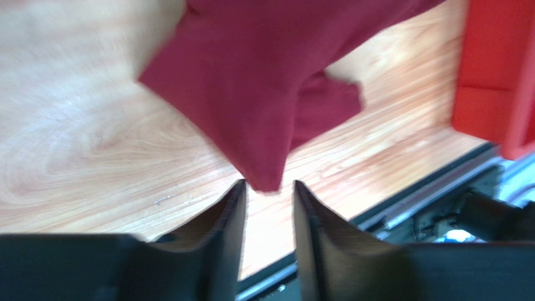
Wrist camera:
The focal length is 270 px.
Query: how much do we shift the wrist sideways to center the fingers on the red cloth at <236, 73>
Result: Left by 2.5 cm
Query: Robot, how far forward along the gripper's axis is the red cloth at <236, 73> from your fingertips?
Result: Approx. 8.6 cm
